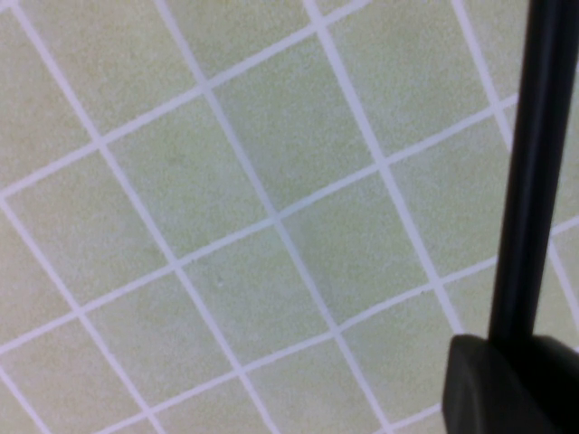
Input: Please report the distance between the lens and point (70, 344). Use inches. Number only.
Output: 8.0
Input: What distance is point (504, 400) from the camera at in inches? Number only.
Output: 3.4
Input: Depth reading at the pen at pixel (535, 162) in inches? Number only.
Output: 4.8
